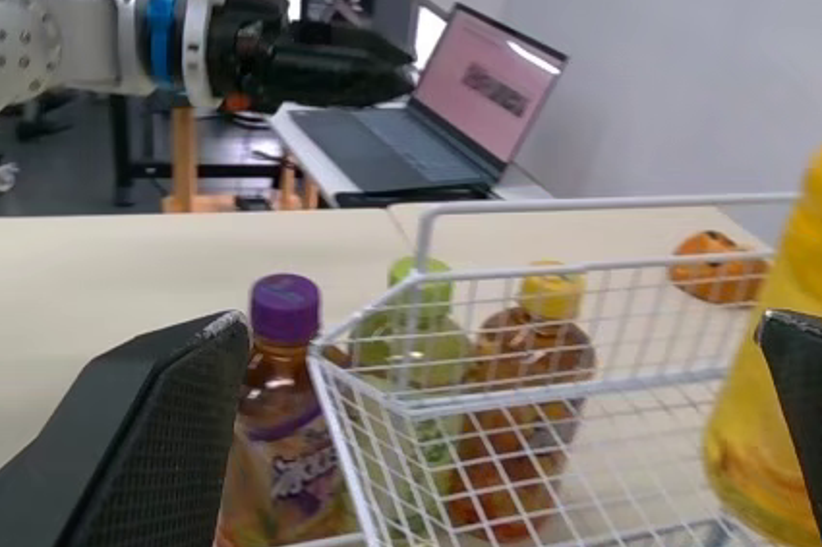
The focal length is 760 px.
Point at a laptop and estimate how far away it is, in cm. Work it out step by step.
Position in the image: (455, 136)
Edge pixels: (351, 179), (547, 47)
Size in the image = √((547 - 351)² + (179 - 47)²) = 236 px
Actual size ≈ 36.6 cm
Distance from the camera = focal length × actual size / size in the image = 760 × 36.6 / 236 = 117.9 cm
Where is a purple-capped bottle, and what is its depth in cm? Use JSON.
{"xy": [283, 497], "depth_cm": 32.8}
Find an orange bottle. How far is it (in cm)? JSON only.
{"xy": [532, 346], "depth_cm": 36.2}
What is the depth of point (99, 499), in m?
0.061
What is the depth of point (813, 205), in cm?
20.4
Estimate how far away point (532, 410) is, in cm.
35.5
